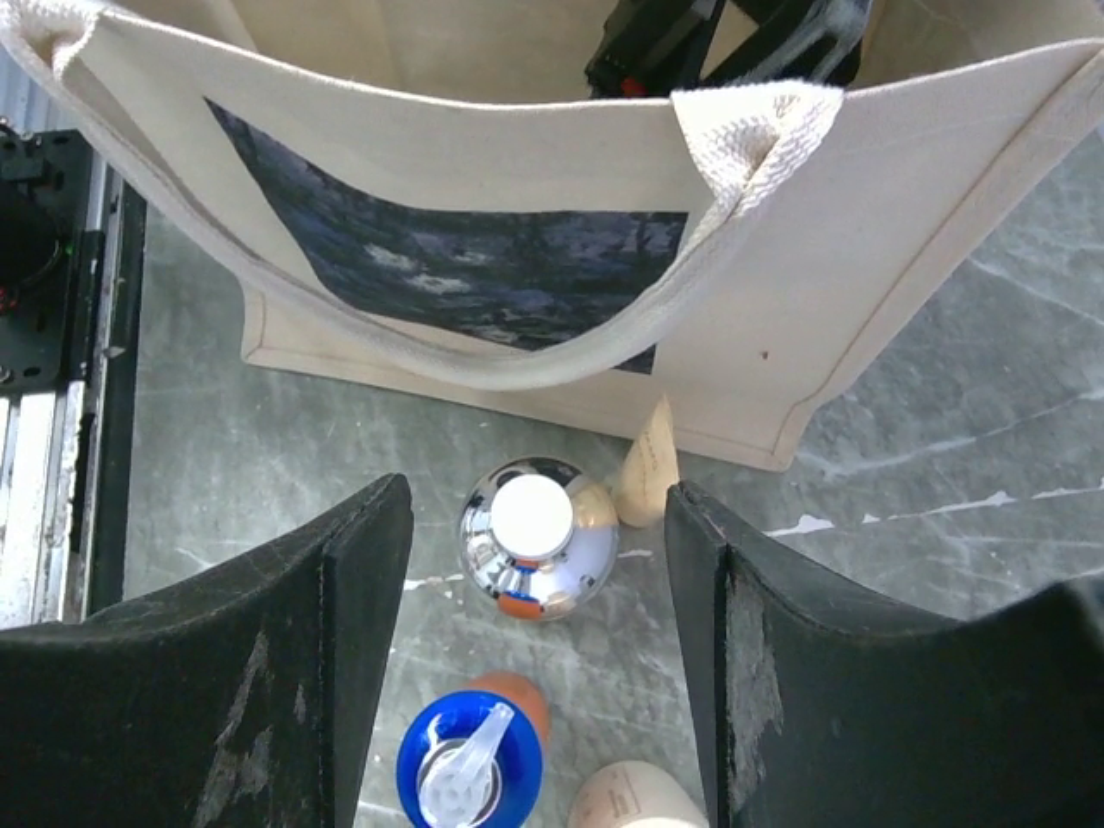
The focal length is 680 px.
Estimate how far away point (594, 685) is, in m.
0.387
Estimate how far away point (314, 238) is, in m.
0.256
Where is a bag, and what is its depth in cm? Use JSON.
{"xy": [439, 225], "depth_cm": 22.1}
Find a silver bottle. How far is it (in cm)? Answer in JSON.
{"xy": [539, 521], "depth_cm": 24.8}
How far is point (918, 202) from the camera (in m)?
0.197
